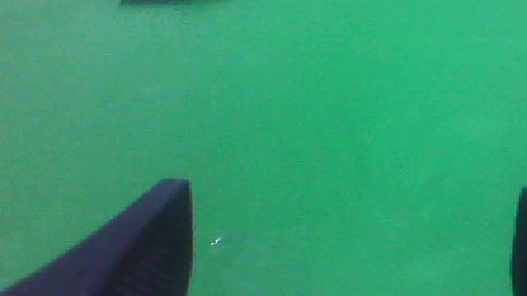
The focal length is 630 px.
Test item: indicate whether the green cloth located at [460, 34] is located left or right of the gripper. Looks like right.
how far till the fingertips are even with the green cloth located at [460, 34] Looks like 14.4 in.
